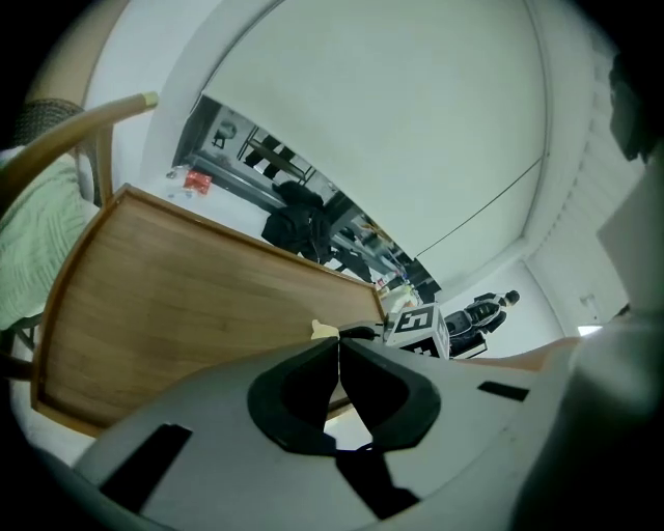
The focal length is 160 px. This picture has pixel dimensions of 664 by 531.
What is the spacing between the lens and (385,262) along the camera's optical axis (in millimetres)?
1864

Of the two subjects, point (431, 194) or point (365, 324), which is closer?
point (365, 324)

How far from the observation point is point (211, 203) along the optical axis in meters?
0.554

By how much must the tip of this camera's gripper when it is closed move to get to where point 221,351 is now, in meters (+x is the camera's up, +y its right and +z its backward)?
(-0.056, -0.148, -0.044)

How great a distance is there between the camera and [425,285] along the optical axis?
7.655 feet

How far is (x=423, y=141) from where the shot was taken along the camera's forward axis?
0.583 meters

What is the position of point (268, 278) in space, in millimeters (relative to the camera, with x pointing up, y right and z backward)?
(-27, -117, -262)

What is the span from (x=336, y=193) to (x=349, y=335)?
3.248 feet

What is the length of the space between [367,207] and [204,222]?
78.7 centimetres

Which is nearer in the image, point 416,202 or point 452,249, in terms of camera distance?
point 416,202

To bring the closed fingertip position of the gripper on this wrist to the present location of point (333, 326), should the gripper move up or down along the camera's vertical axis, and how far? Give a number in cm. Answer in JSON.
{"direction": "down", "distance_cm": 8.1}

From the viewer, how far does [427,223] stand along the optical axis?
1.036 m

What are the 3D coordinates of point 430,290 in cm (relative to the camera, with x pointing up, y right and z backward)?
(-46.8, 159.0, -237.3)

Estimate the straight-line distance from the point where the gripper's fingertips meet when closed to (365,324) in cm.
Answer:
18.2

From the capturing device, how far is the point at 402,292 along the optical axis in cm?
132.2

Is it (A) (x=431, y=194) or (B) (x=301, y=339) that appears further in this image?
(A) (x=431, y=194)

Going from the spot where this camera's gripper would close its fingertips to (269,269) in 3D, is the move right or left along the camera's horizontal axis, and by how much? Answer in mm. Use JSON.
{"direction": "left", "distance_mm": 127}

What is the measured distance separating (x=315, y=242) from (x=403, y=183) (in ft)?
1.890

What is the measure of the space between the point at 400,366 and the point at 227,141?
66.11 inches

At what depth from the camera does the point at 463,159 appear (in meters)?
0.665

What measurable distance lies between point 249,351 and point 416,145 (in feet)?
3.105

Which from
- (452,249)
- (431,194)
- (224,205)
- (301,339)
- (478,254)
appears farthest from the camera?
(478,254)

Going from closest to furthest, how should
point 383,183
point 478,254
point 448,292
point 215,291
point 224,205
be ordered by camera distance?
point 215,291 < point 224,205 < point 383,183 < point 478,254 < point 448,292

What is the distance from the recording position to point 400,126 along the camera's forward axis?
0.522 meters

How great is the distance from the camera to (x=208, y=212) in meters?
0.524

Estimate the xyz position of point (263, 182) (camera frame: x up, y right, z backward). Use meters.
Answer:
(0.534, -0.472, -0.912)

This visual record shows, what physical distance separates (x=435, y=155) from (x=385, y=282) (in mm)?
1003
